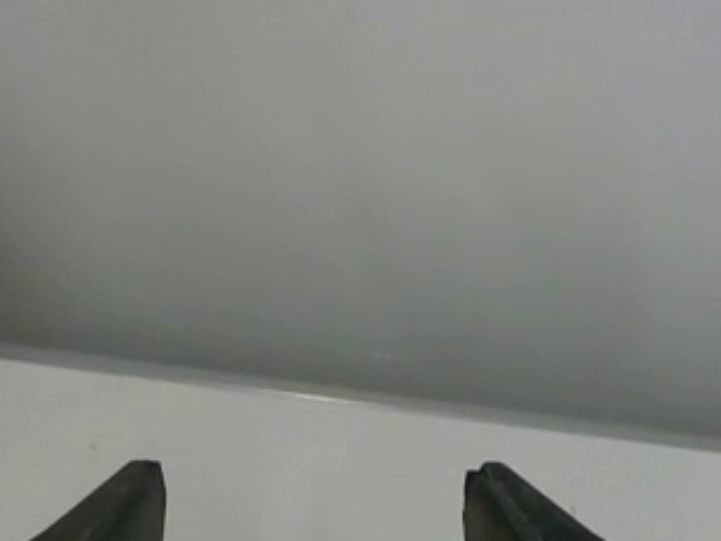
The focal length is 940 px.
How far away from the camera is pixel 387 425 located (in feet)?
1.269

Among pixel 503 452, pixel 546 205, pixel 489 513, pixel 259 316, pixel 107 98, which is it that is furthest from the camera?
pixel 259 316

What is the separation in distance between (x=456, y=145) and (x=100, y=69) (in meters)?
0.163

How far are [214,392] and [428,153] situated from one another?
0.150 m

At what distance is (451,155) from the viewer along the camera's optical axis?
0.441m

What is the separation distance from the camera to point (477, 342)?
50.8 centimetres

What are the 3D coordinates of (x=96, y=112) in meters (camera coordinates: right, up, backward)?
(-0.121, 0.072, -0.430)

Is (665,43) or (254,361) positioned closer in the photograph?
(665,43)

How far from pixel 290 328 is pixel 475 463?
0.159 meters

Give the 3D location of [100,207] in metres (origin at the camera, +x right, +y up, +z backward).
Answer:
(-0.128, 0.031, -0.461)

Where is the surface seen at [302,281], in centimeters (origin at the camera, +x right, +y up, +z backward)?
(-3.1, -0.6, -48.6)

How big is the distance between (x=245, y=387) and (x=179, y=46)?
5.92 inches

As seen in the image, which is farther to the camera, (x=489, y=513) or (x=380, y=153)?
(x=380, y=153)

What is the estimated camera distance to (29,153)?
1.451 ft

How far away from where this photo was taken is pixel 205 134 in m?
0.435

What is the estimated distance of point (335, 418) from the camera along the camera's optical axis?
1.264ft

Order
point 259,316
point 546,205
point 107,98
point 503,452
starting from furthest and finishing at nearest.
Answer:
point 259,316 → point 546,205 → point 107,98 → point 503,452

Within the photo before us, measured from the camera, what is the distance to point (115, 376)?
383 millimetres

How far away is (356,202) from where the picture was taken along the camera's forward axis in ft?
1.499

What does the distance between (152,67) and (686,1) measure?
0.743 feet

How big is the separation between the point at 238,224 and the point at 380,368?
0.391 feet

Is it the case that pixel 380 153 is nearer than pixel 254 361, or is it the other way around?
pixel 380 153

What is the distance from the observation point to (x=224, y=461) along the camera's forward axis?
35.8 cm
